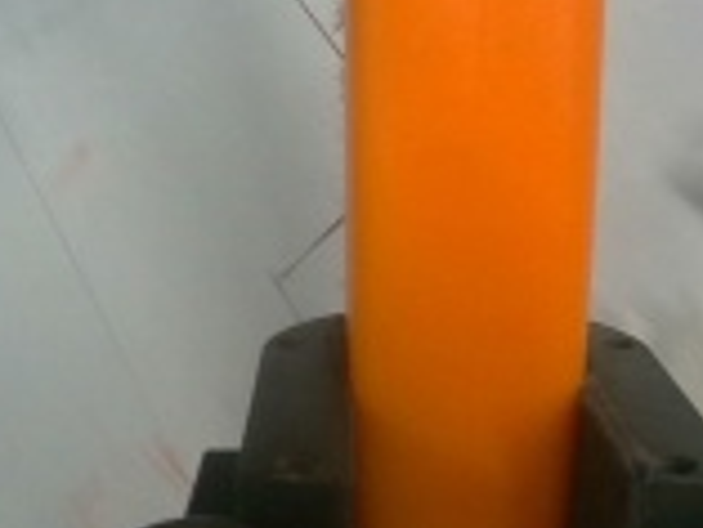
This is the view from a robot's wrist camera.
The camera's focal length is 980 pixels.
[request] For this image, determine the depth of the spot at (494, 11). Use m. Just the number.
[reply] 0.081
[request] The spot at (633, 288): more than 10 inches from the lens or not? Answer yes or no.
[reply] no
